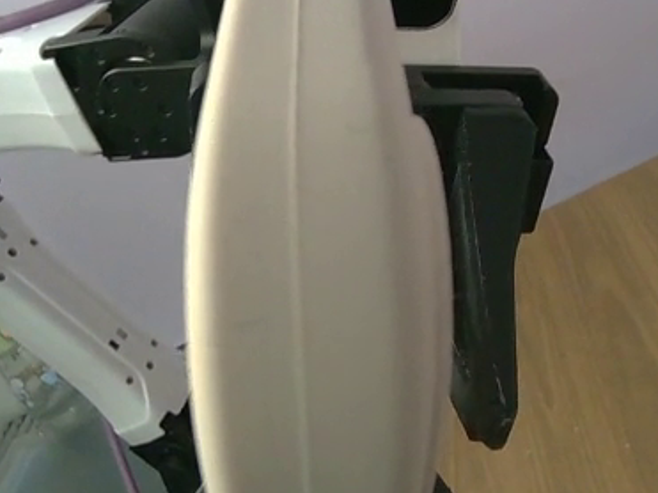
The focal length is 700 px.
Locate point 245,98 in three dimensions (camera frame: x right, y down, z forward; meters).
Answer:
(-0.007, -0.012, 0.056)

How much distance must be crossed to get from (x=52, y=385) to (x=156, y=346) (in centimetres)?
45.4

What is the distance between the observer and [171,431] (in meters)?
0.485

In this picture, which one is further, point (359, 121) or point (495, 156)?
point (495, 156)

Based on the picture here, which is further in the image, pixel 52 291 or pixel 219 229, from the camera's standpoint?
pixel 52 291

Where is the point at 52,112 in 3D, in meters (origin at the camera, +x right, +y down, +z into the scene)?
(-0.125, -0.060, 0.308)

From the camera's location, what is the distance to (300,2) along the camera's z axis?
0.203ft

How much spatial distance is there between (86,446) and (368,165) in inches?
35.73

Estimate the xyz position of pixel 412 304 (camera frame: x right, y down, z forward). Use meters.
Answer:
(0.006, 0.004, 0.053)

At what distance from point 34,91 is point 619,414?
40.9cm

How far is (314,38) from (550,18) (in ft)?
2.140

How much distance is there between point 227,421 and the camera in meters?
0.050

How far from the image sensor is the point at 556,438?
1.588 feet

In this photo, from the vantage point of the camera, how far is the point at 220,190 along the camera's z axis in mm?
52

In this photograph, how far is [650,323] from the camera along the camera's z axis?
0.512m

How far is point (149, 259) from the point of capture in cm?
82.3

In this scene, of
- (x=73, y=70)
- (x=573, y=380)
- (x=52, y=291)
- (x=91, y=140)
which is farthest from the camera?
(x=573, y=380)

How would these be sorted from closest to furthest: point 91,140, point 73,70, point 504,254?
point 504,254 < point 73,70 < point 91,140

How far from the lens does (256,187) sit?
0.052 m

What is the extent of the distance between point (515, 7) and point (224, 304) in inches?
25.96

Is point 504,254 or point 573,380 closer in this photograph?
point 504,254

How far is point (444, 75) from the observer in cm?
18.8

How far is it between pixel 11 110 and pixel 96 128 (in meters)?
0.052
